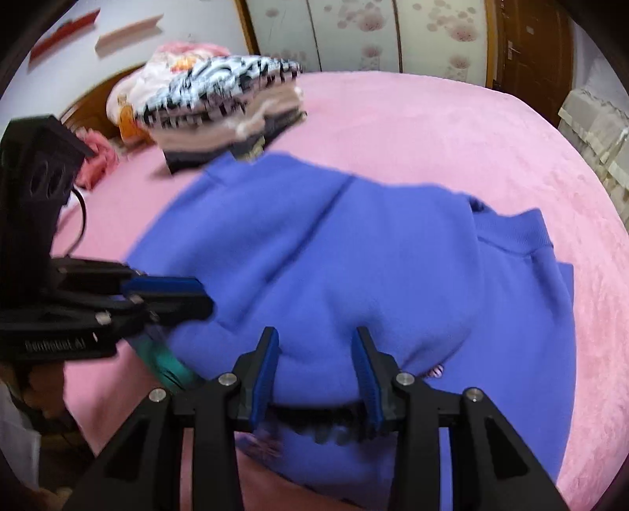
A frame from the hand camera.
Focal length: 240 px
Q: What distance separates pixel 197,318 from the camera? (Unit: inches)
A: About 5.6 inches.
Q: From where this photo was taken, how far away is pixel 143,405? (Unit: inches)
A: About 2.2 inches.
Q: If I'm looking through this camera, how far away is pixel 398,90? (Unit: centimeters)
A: About 58.3 centimeters.
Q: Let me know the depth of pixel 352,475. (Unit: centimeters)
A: About 10.2 centimeters.
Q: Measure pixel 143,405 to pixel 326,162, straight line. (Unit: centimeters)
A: About 36.4 centimeters.
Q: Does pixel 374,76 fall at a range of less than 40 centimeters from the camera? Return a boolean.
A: False
